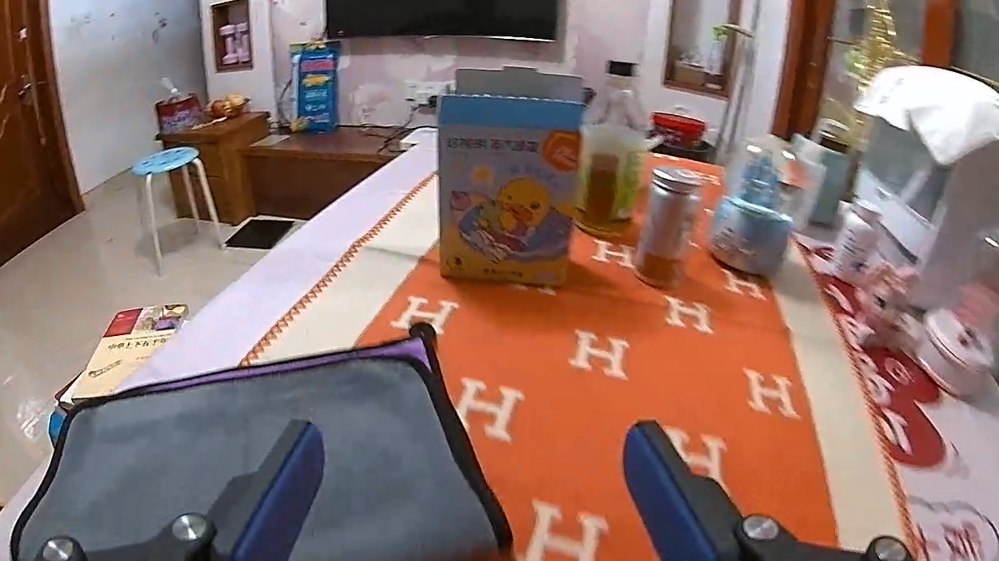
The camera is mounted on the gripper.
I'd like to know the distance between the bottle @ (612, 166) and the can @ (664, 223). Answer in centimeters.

Looks like 10.7 cm.

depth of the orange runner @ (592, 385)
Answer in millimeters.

Estimated at 360 mm.

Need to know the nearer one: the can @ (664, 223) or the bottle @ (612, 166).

The can is nearer.

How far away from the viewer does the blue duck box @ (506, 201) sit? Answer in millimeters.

About 429 mm from the camera.

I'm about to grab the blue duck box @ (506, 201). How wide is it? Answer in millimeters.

Close to 122 mm.

